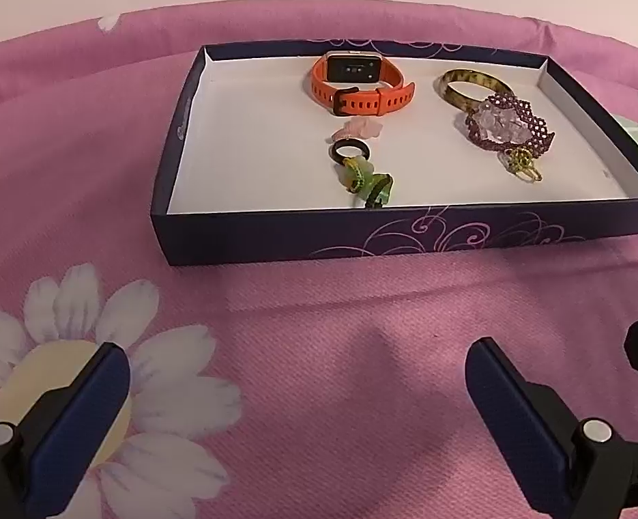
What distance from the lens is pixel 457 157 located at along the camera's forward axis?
0.241 meters

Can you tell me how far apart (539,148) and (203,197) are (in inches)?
8.38

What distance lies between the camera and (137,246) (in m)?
0.187

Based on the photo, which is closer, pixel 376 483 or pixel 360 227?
pixel 376 483

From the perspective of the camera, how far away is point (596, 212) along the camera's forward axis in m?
0.183

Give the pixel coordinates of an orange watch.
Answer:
(361, 87)

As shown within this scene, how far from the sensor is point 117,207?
0.666ft

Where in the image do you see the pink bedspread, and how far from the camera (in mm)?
(293,319), 168 mm

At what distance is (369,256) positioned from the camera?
190mm

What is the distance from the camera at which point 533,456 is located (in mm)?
74

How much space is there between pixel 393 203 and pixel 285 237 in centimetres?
6.8

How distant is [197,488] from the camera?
12.1cm

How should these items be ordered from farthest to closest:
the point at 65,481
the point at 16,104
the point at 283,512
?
1. the point at 16,104
2. the point at 283,512
3. the point at 65,481

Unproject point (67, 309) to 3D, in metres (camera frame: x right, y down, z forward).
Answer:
(-0.111, 0.024, 0.162)

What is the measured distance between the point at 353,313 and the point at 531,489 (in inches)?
4.28

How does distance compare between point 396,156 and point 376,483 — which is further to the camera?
point 396,156

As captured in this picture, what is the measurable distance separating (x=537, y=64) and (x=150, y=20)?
348 millimetres

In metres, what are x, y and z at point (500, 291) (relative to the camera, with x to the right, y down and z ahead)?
(0.083, 0.016, 0.180)

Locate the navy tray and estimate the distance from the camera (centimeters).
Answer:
(415, 233), 18.0 centimeters

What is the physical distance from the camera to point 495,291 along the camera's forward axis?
0.180 m
